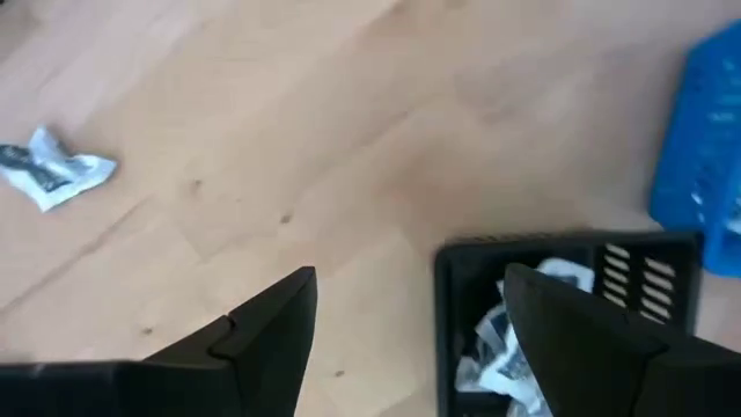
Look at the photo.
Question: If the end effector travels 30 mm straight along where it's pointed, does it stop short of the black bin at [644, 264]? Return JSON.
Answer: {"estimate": true}

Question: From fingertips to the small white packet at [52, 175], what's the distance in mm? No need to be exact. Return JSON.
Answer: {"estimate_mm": 202}

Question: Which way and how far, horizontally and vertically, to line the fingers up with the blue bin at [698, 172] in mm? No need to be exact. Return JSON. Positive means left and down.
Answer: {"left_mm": -131, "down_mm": -17}

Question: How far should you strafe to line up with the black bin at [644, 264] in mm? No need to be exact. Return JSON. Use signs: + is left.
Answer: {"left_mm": -118}

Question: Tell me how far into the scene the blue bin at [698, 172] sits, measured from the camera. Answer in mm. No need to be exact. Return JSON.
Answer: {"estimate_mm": 161}

